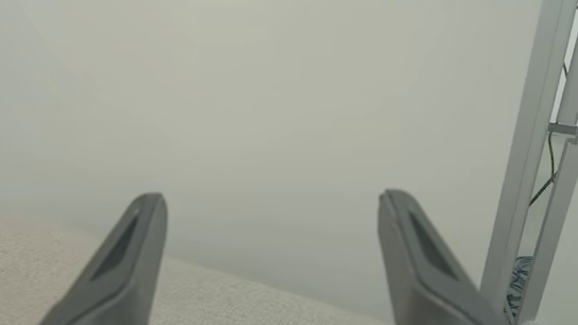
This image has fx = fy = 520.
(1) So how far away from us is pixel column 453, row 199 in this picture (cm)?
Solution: 63.5 cm
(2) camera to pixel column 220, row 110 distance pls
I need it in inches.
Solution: 27.7 in
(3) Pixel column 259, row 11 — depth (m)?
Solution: 0.646 m
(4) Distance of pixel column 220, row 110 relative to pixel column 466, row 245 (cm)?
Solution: 35.0 cm
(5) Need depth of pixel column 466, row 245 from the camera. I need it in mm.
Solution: 645 mm
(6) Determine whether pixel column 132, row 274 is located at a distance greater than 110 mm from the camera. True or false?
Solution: false
